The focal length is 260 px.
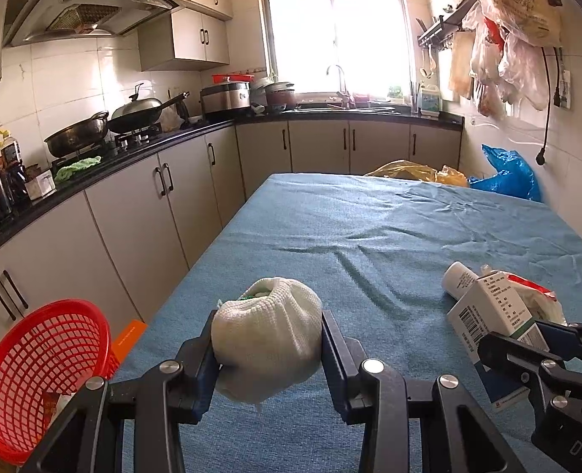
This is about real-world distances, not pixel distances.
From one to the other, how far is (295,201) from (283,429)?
0.331 metres

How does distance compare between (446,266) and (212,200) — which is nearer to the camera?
(446,266)

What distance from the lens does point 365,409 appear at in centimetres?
6.3

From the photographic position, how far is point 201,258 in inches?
11.02

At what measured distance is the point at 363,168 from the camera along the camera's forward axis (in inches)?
58.50

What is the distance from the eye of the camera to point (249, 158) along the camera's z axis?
1643 millimetres

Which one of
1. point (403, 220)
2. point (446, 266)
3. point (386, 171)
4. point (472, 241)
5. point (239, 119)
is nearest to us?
point (446, 266)

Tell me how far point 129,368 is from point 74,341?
0.557ft

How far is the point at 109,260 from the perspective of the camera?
73.9 centimetres

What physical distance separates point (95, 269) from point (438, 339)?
915mm

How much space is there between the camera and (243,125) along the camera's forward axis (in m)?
1.540

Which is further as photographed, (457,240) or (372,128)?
(372,128)

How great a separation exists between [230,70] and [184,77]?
1.286ft

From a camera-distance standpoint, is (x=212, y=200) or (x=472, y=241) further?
(x=212, y=200)

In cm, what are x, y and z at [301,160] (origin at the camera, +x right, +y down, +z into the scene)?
(7.2, -47.2, 157.4)

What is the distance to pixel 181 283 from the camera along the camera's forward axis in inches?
9.54

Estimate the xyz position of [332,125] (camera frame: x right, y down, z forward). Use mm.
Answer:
(255, -659, 1425)

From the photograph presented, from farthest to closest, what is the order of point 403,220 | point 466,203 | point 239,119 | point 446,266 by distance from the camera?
point 239,119 → point 466,203 → point 403,220 → point 446,266

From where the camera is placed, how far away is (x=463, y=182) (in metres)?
0.746

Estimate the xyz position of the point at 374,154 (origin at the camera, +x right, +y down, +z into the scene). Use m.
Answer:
(0.499, -0.486, 1.429)

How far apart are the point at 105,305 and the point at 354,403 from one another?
94.7cm

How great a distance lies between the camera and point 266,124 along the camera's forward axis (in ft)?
4.963

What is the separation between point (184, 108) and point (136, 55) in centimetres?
55.2
